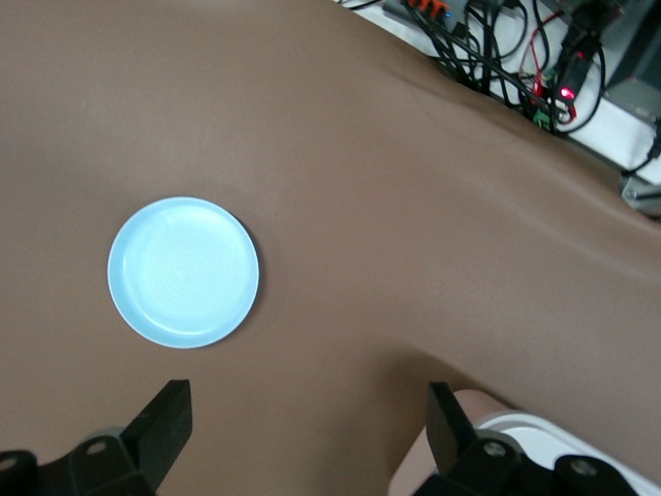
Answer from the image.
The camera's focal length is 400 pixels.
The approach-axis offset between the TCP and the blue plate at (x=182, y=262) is 34.0 centimetres.
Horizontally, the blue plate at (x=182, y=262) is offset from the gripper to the left.
